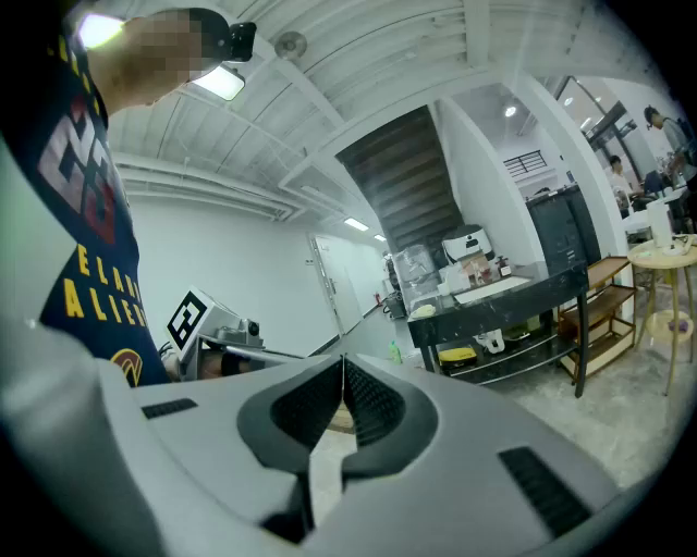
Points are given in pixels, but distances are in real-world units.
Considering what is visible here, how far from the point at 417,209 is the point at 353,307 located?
2.288 m

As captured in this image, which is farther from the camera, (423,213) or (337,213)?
(337,213)

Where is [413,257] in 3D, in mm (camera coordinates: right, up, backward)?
(904, 247, -2186)

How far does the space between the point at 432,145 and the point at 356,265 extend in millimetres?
3050

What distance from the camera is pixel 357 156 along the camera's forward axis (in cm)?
189.9

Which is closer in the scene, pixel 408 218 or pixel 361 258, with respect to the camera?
pixel 408 218

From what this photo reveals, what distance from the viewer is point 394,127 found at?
157.6cm

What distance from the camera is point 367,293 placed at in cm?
415.6

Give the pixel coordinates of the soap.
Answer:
[424, 310]

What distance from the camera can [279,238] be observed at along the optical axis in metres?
2.481

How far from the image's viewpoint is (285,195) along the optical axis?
233.3cm

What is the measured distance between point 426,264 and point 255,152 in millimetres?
2579

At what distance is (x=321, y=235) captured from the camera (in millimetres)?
3417

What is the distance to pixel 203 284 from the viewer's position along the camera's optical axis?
1.399 meters

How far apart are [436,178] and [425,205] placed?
1.561 ft

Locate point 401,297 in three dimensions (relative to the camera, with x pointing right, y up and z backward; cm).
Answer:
(96.1, -41.0, -288.0)

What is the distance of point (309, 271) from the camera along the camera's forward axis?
2816mm

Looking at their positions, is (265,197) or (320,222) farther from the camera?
(320,222)
